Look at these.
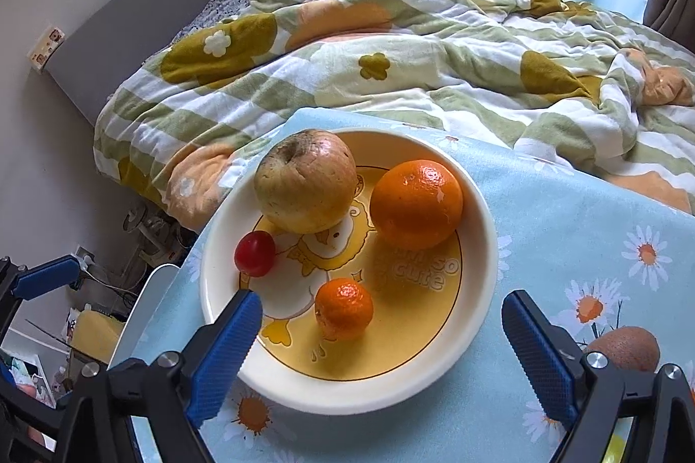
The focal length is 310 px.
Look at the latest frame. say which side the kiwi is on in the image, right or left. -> right
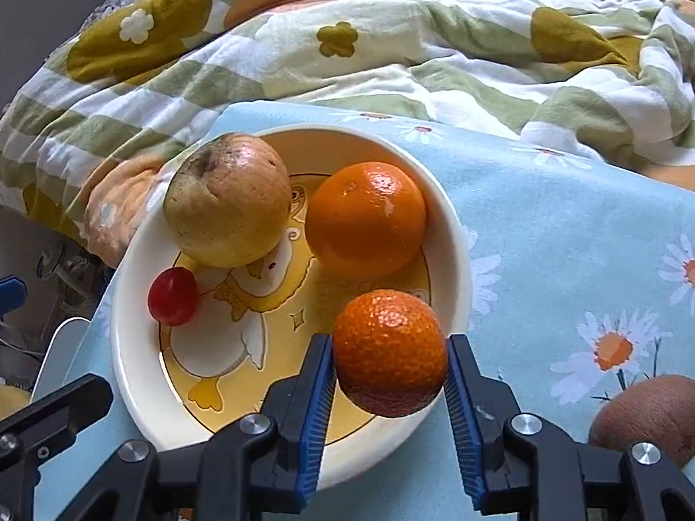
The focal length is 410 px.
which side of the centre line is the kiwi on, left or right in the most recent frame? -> right
